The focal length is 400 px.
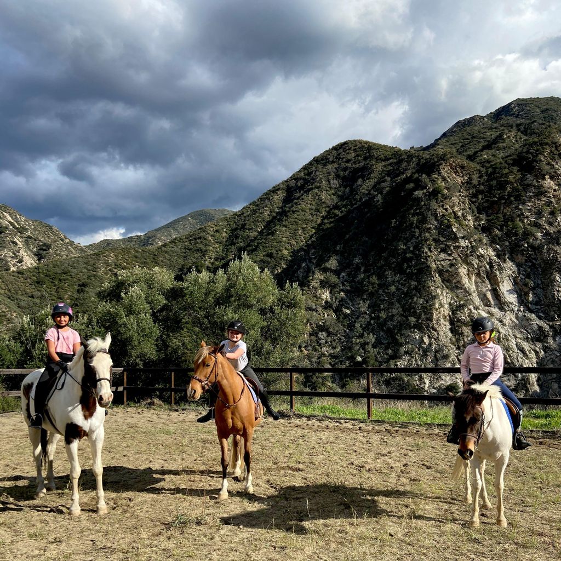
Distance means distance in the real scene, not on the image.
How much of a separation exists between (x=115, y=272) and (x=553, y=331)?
40861 millimetres

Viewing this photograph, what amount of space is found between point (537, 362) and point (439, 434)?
24219mm

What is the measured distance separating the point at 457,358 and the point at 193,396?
91.9 ft

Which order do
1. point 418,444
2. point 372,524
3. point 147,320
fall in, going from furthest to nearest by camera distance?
point 147,320 > point 418,444 > point 372,524

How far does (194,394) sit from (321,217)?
45.4 metres

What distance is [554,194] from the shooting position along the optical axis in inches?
1355

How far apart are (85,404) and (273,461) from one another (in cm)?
377

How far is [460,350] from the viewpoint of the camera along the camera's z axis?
29.6 meters

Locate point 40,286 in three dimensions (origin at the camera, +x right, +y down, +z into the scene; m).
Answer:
(-24.17, 0.58, 40.12)

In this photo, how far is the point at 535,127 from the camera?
45.5 metres

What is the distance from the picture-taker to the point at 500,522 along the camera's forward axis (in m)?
4.51

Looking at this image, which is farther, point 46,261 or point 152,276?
point 46,261

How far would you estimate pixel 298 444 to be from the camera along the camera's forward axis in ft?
28.7

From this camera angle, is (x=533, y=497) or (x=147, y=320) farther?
(x=147, y=320)

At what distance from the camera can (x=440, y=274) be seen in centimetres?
3294

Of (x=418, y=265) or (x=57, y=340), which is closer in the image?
(x=57, y=340)

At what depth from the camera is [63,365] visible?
18.1 feet

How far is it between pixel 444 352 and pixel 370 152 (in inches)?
1461

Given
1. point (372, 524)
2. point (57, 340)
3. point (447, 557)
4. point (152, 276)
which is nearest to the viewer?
point (447, 557)

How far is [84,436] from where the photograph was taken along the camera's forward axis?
17.0ft

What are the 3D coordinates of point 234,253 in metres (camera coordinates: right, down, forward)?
(-5.43, -3.12, 46.81)

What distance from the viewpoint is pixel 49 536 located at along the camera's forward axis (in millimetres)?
4430

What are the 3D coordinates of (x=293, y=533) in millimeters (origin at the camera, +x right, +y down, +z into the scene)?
(141, 2779, 4383)
